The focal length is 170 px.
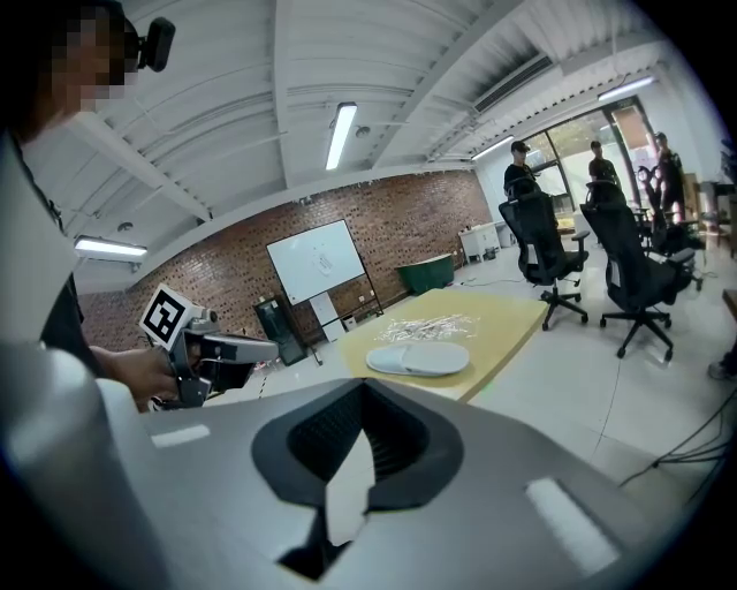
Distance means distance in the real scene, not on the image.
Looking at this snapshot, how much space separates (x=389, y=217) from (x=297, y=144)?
81.66 inches

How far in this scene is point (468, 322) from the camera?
527 millimetres

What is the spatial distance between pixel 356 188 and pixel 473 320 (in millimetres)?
3362

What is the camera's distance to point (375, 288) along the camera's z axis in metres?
3.276

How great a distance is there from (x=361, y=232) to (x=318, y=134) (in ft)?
5.737

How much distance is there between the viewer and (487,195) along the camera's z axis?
4.146 m

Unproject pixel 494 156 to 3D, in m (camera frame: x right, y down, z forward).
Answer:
(3.380, -3.635, 3.262)

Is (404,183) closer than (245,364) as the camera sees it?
No

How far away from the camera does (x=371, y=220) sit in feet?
10.440

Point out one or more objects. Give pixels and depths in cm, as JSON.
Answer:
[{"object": "board", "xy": [507, 317], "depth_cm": 44.8}]

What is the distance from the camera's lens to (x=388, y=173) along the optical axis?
127.92 inches

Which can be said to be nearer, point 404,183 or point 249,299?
point 249,299

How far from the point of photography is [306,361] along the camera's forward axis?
8.116 feet

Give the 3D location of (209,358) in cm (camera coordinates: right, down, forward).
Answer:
(-21.2, 8.8, 17.8)

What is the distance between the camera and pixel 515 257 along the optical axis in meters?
2.982

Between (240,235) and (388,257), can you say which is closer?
(240,235)

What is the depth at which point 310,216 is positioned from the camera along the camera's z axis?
9.275ft

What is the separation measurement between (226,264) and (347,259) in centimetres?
205.5
